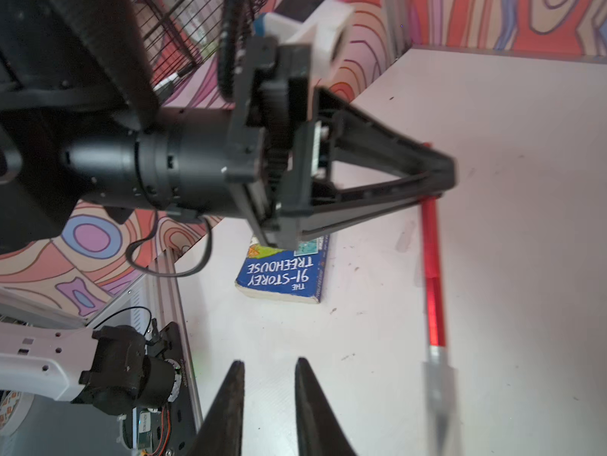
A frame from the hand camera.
the camera and the point at (530,285) more than 5.8 inches apart? -> Yes
In this image, which is closer: the point at (321,271) or the point at (556,369)? -> The nearer one is the point at (556,369).
What's the camera depth reading for the point at (16,44)? -> Depth: 3.4 inches.
Depth reading at the point at (483,408)? -> Its depth is about 10.1 inches.
What's the depth of the point at (73,262) in this frame? -> Close to 19.9 inches.
Distance between the point at (16,44) and the point at (556,369) please -> I'd say 16.4 inches.
